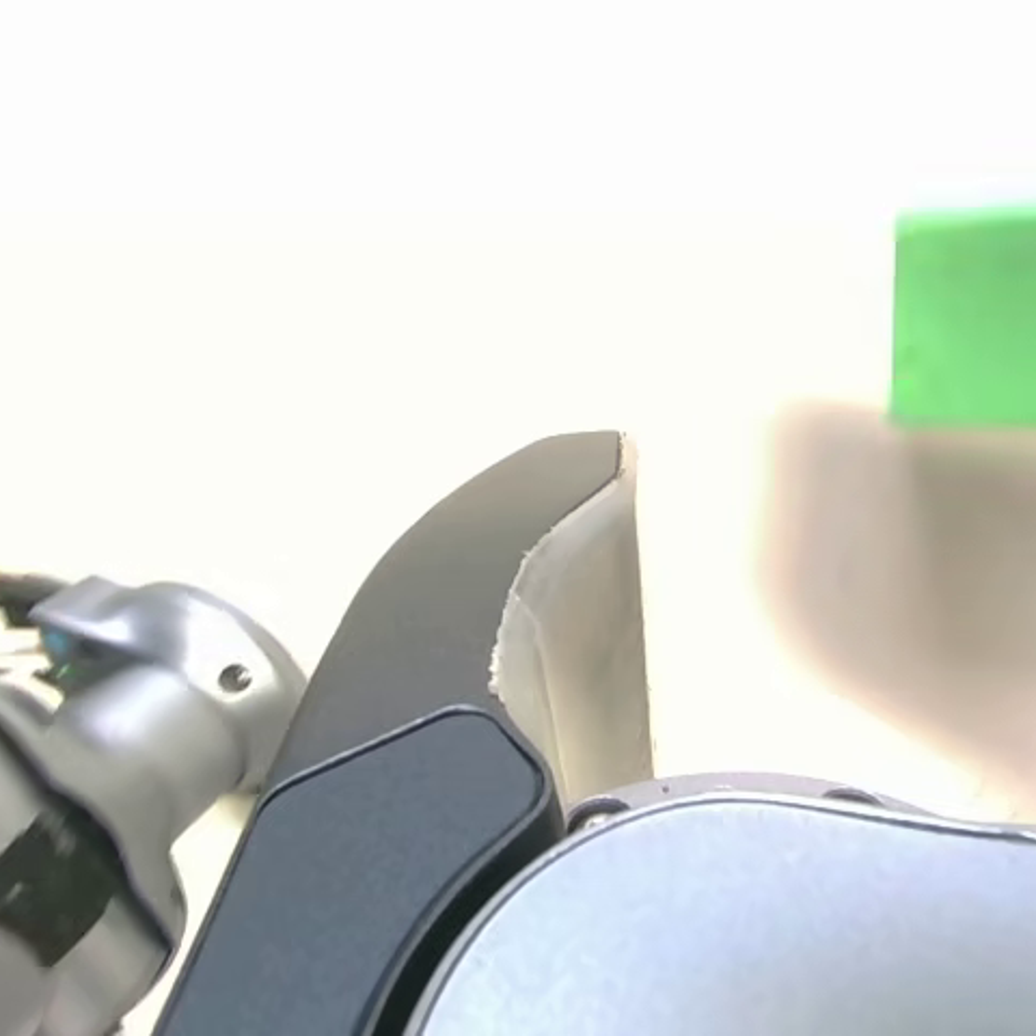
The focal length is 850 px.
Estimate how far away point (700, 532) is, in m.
0.238
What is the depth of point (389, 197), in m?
0.223
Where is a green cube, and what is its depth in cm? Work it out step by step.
Pixel: (1017, 314)
Edges: (1018, 425), (1022, 205)
Size in the image = √((1022 − 1018)² + (425 − 205)²) = 220 px
Real size ≈ 3.9 cm
Distance from the camera = focal length × real size / size in the image = 850 × 3.9 / 220 = 15.1 cm
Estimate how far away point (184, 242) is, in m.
0.252
